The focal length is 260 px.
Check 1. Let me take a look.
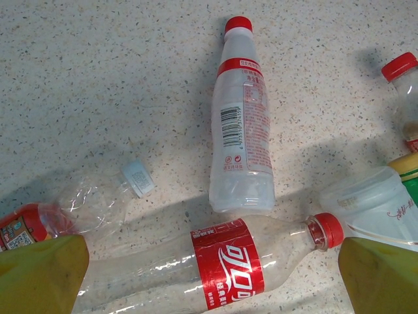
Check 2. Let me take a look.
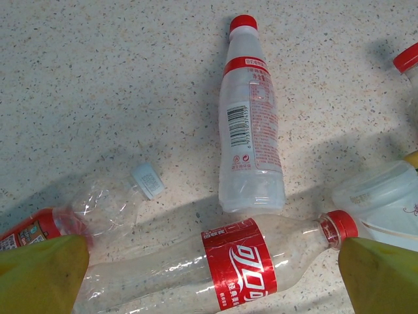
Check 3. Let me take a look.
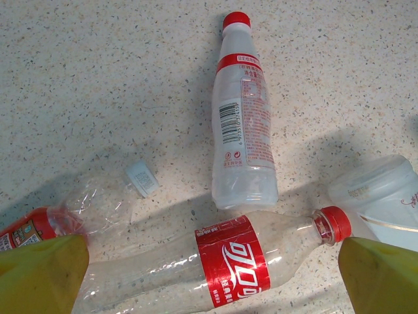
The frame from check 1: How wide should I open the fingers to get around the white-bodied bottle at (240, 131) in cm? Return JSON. {"estimate_cm": 5.0}
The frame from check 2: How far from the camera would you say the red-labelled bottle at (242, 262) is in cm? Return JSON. {"estimate_cm": 18.2}
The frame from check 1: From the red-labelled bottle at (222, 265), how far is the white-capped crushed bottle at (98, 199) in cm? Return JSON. {"estimate_cm": 13.4}
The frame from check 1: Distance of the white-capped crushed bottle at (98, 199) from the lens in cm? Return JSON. {"estimate_cm": 24.0}
